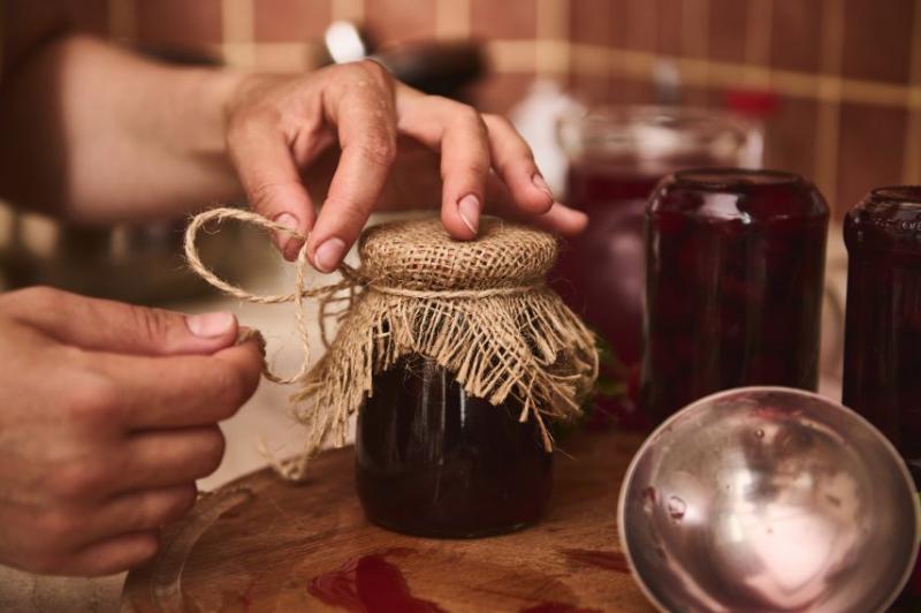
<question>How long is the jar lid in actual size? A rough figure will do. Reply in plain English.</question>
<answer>I'd put the jar lid at 7 cm.</answer>
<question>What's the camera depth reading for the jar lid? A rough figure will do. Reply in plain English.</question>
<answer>Maybe 59 cm.</answer>
